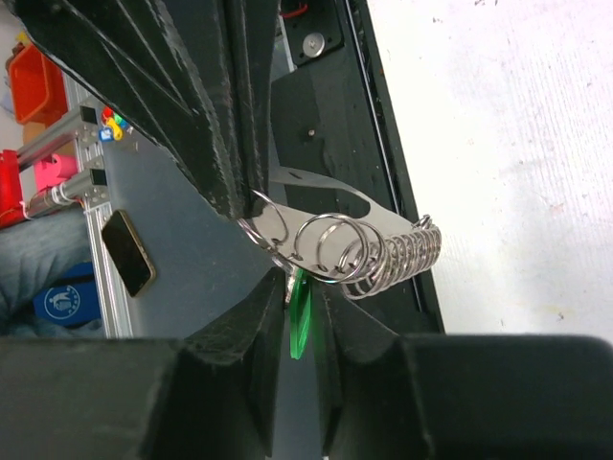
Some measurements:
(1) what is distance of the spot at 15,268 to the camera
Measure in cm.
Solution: about 76.4 cm
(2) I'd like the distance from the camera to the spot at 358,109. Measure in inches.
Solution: about 17.3 in
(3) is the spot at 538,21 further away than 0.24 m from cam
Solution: yes
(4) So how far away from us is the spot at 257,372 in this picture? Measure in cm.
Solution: about 6.3 cm
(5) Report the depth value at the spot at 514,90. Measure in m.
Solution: about 0.360 m
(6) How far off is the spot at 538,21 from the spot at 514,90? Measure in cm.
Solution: about 6.4 cm
